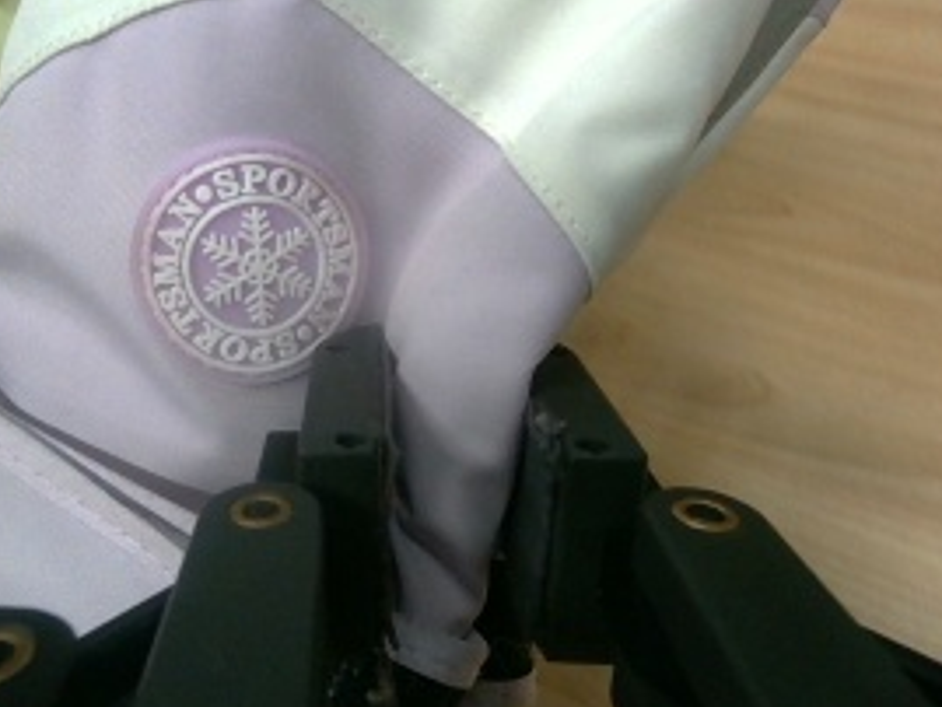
Does the round badge at <253, 264> appear to the left or to the right of the lilac fabric at <446, 519> in the frame? Return JSON.
=> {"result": "left"}
To head to the round badge at <253, 264>, should the lilac fabric at <446, 519> move down or up in the image? Return JSON.
=> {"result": "up"}
Compared with 0.05 m, is the round badge at <253, 264> wider? Return JSON.
=> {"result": false}
